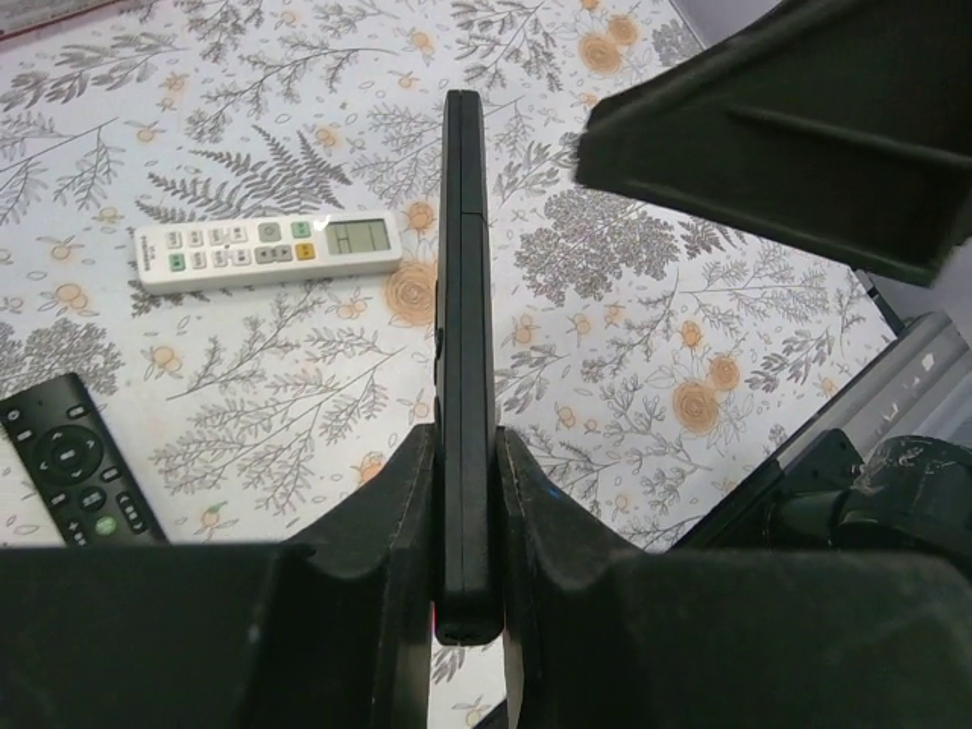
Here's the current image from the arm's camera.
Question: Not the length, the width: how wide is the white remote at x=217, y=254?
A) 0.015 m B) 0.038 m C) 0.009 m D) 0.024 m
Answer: B

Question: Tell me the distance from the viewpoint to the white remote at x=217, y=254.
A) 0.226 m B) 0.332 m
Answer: B

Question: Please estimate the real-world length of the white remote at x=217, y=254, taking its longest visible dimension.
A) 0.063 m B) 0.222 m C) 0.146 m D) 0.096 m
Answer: C

